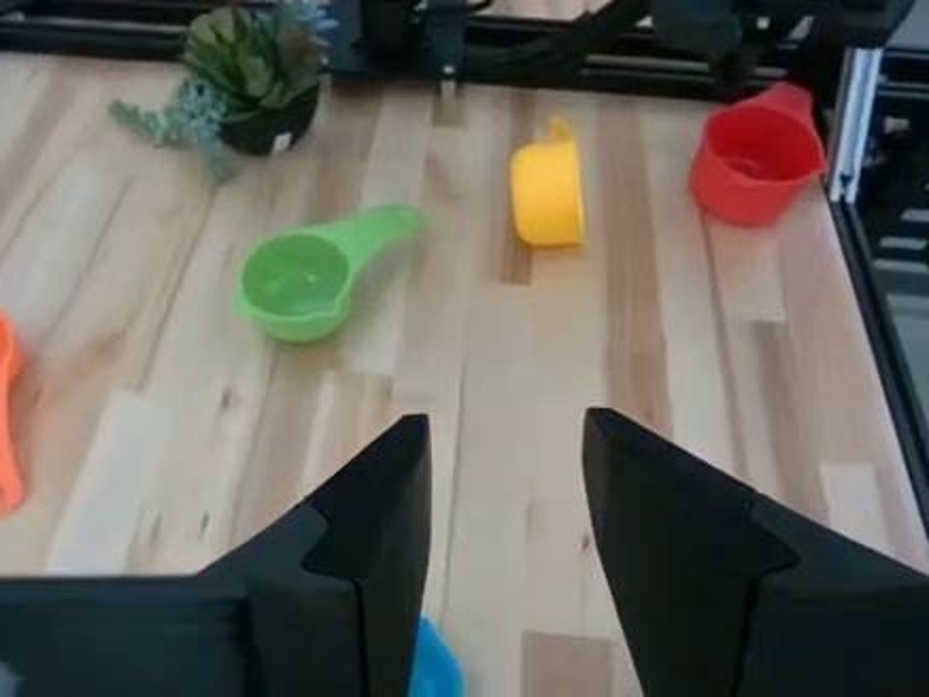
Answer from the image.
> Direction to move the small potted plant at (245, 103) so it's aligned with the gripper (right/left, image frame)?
right
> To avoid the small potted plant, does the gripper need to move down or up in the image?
down
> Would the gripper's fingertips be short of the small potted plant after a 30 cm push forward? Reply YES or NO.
YES
